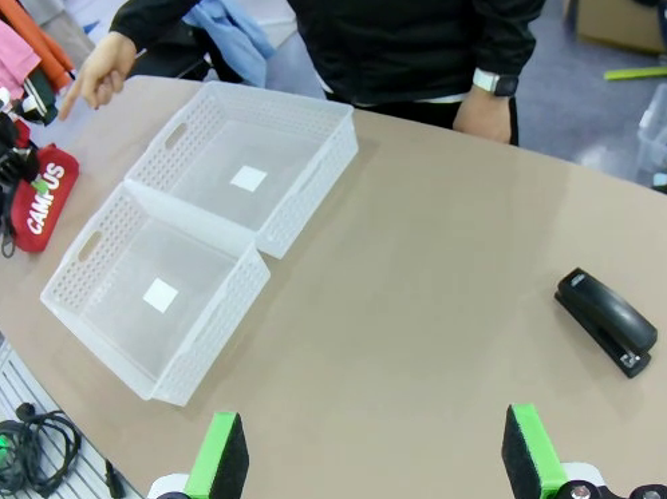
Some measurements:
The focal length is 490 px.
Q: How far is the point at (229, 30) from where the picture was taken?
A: The depth is 2.038 m.
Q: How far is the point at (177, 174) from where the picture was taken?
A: The depth is 0.746 m.
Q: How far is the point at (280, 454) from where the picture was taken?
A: The depth is 0.473 m.
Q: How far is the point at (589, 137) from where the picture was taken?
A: The depth is 1.678 m.
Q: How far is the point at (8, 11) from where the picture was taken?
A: The depth is 1.497 m.
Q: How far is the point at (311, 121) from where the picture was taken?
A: The depth is 0.664 m.
